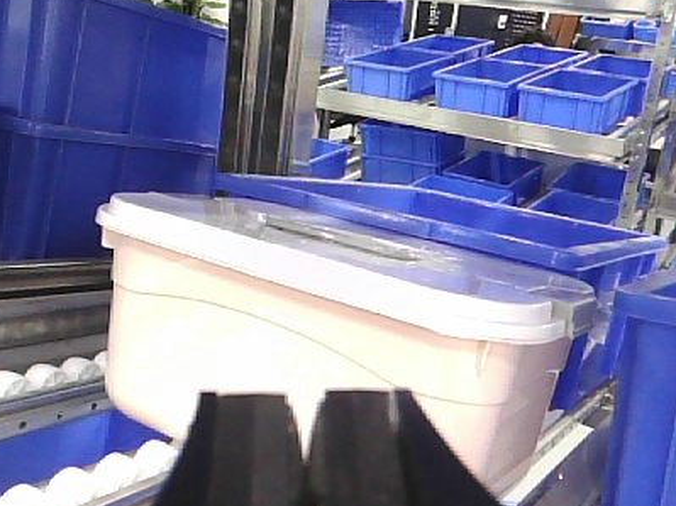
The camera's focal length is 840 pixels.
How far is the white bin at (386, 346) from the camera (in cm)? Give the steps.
Actual size ≈ 28.5 cm
Endpoints: (113, 302), (556, 374)
Size in pixels = √((556 − 113)² + (374 − 302)²) = 449 px
Distance from the camera = focal length × actual size / size in pixels = 840 × 28.5 / 449 = 53.3 cm
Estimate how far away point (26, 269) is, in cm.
79.1
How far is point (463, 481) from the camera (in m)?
0.089
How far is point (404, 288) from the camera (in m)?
0.431
